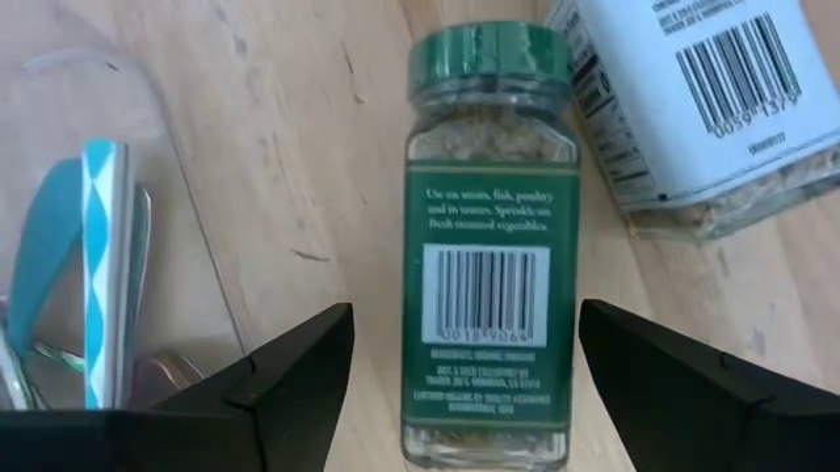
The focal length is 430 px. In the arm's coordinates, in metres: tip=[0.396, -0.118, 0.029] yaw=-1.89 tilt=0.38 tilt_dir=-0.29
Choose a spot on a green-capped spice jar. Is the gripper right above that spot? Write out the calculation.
Green-capped spice jar: pixel (488, 249)
Going straight down, the gripper lands at: (462, 314)
Error right in the image ≈ 0.005 m
Error up in the image ≈ 0.016 m
Image right, in the arm's axes = (cos(yaw), sin(yaw)) = (cos(-1.89), sin(-1.89)) = (-0.314, -0.949)
Image up, in the arm's axes = (-sin(yaw), cos(yaw)) = (0.949, -0.314)
Move = error right × image right + error up × image up = 0.005 × (-0.314, -0.949) + 0.016 × (0.949, -0.314) = (0.014, -0.010) m
Target = tip + move = (0.396, -0.118) + (0.014, -0.010) = (0.410, -0.128) m
Distance to move = √(0.014² + (-0.010)²) = 0.017 m
Lined up (within 0.02 m)? 0.017 < 0.02, so yes
